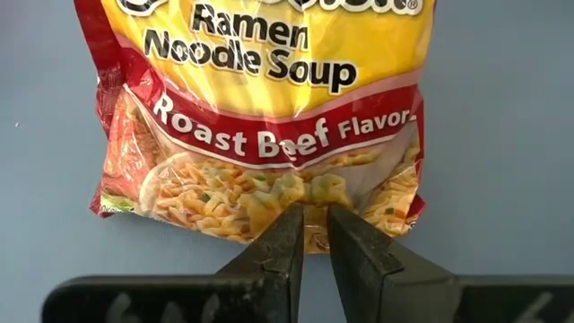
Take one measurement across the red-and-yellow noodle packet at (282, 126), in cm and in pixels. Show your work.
Real size ≈ 12.3 cm
Opposite edges: (102, 126), (421, 126)
Size in pixels = 421 - 102 = 319 px
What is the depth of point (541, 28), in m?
0.143
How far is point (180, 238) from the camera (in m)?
0.123
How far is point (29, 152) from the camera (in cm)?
14.6
